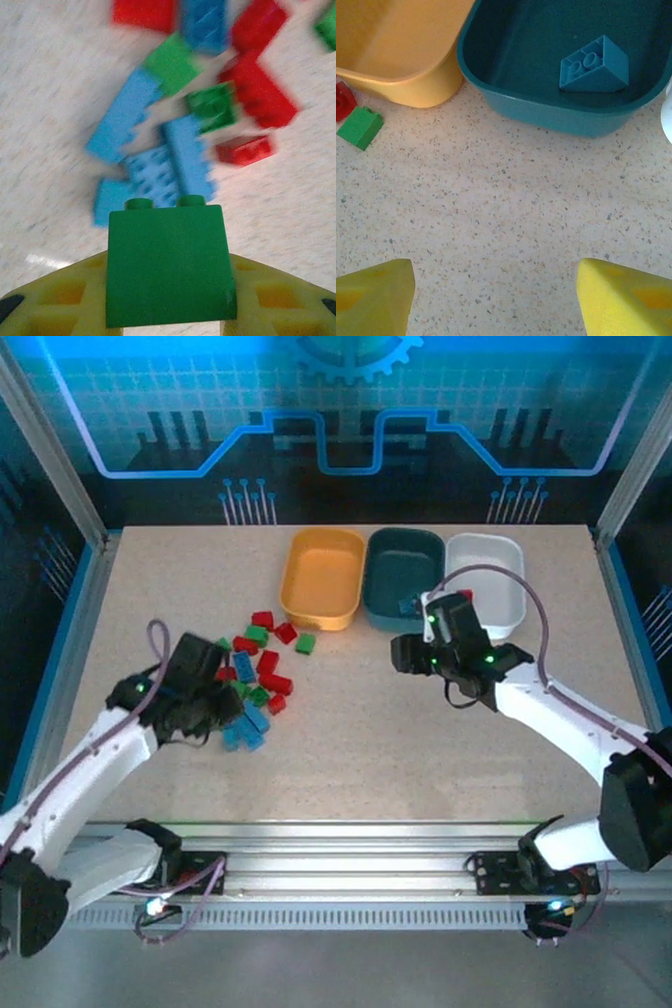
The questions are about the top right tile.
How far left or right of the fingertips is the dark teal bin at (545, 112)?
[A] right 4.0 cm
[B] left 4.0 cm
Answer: [A]
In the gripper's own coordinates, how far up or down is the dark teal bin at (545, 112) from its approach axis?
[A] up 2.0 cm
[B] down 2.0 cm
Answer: [A]
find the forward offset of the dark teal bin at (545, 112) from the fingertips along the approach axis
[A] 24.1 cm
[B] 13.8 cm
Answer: [B]
